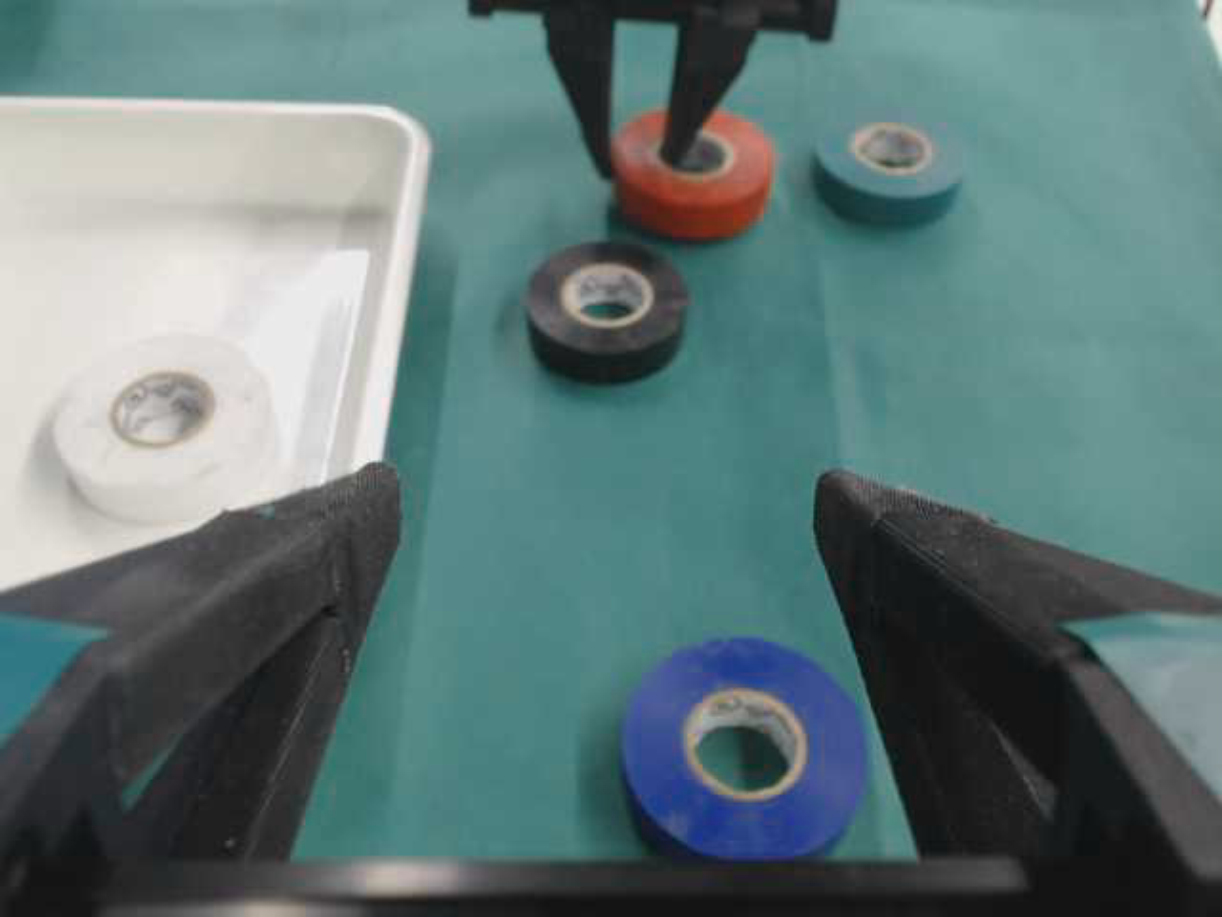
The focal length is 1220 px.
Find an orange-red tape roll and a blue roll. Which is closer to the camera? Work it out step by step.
Orange-red tape roll: at (669, 201), depth ≈ 53.0 cm
Blue roll: at (749, 682), depth ≈ 38.5 cm
Compare the depths: 38.5 < 53.0
Answer: blue roll
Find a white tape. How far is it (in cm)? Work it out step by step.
Position in the image: (167, 428)
Edge pixels: (57, 446), (274, 414)
Span in pixels = √((274 − 57)² + (446 − 414)²) = 219 px
Actual span ≈ 7.6 cm
Distance = focal length × actual span / span in pixels = 1220 × 7.6 / 219 = 42.3 cm
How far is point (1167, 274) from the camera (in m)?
0.542
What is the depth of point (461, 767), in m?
0.382
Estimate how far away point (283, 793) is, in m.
0.127
